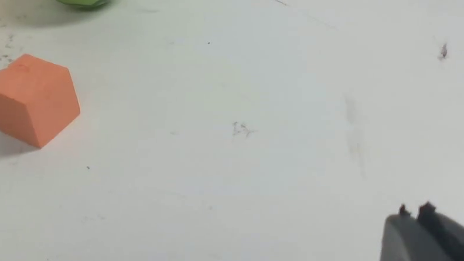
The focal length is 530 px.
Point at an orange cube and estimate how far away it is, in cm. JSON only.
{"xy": [29, 90], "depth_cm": 29.6}
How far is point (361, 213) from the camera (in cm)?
26.5
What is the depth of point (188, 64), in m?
0.362
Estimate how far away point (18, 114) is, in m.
0.299
